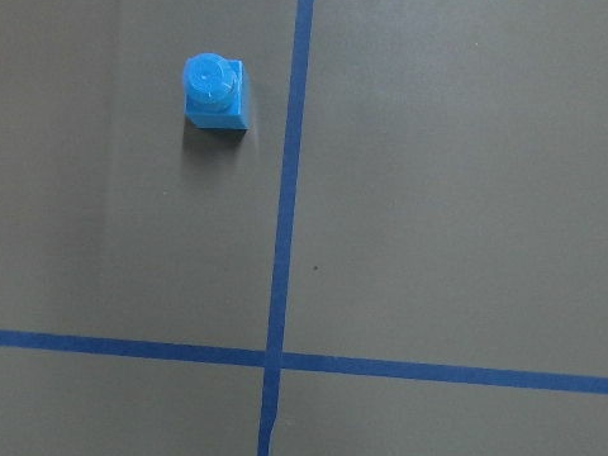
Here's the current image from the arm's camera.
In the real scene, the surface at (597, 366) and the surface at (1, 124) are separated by 39 cm, point to point.
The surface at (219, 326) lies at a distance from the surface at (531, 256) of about 19 cm.
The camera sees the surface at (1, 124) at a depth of 36 cm.
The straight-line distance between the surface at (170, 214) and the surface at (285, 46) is 13 cm.
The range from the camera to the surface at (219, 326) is 35 cm.
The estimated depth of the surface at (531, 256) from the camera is 35 cm.
